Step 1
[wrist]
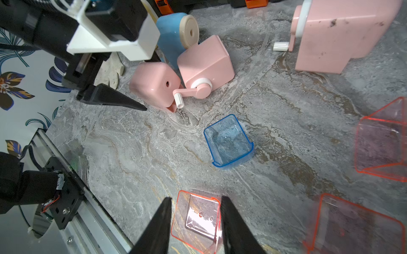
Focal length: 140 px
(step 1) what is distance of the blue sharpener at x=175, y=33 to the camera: About 22.9 centimeters.
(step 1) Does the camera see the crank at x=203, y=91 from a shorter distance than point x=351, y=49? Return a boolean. False
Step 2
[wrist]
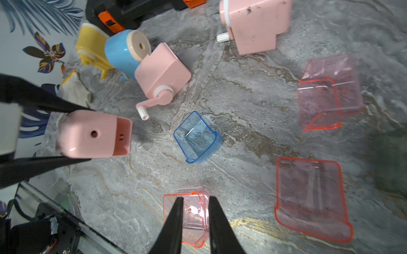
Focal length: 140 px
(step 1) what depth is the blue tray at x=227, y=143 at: About 21.3 centimeters from the camera.
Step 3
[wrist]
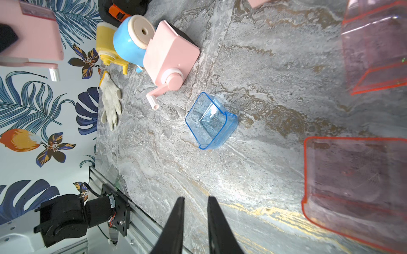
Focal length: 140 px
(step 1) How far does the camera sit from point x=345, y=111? 16.8 centimeters, roughly.
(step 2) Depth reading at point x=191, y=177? It's about 21.8 centimeters away.
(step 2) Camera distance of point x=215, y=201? Roughly 8.7 centimeters from the viewpoint.
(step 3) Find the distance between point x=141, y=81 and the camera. The depth is 35.8 centimeters.
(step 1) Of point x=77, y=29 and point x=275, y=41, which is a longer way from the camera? Point x=275, y=41.
